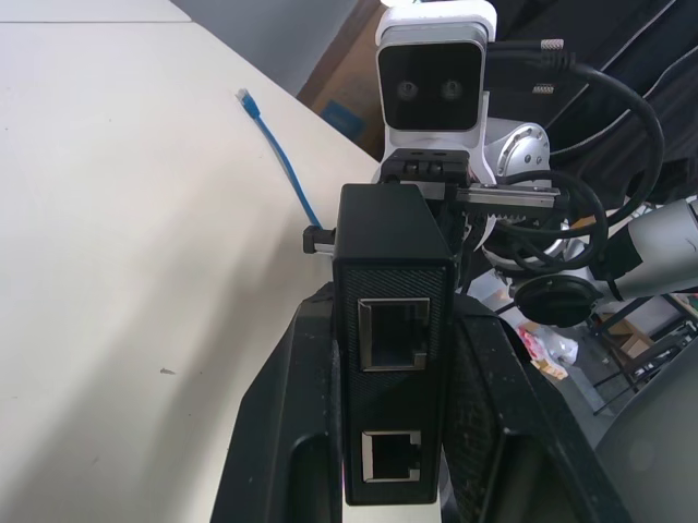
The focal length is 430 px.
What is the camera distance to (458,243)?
7.61 inches

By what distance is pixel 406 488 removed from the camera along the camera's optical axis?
8.5 centimetres

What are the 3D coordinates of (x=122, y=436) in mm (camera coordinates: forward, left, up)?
(170, 90, -69)

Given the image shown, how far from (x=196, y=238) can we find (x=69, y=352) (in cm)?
11.5

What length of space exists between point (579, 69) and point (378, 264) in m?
0.141

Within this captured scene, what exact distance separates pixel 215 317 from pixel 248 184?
162mm

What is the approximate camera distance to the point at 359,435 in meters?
0.080

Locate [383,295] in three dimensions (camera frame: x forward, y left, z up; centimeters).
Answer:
(7.3, -0.6, -0.5)

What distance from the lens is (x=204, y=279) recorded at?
0.256 m

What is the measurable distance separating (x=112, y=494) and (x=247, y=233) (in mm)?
194

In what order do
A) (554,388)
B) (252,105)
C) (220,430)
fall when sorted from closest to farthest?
1. (554,388)
2. (220,430)
3. (252,105)

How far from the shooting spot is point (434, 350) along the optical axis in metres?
0.075

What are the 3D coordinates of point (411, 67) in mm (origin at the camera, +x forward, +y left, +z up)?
(163, -24, 75)

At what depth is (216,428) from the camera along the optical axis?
198mm

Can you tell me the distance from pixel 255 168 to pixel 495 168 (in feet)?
0.725

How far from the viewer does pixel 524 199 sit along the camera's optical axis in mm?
172

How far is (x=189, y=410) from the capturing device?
195 mm

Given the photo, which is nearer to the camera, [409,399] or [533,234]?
[409,399]

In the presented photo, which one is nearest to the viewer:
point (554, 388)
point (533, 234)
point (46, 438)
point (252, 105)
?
point (554, 388)

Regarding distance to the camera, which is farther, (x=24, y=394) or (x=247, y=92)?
(x=247, y=92)

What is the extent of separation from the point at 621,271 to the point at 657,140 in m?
0.158

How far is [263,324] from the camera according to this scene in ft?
0.860
